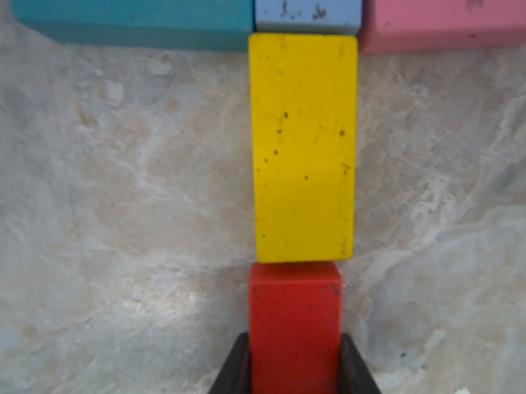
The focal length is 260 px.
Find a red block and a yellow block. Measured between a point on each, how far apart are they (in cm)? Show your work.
Red block: at (294, 291), depth ≈ 8.0 cm
Yellow block: at (302, 67), depth ≈ 7.2 cm
Difference across the image ≈ 6.1 cm
Depth difference = 8.0 − 7.2 = 0.8 cm
Total distance = √(difference across the image² + depth difference²) = √(6.1² + 0.8²) = 6.2 cm
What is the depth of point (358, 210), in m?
0.095
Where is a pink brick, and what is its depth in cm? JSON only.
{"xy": [425, 9], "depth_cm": 7.3}
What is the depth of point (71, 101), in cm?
8.1
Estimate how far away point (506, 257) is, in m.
0.104
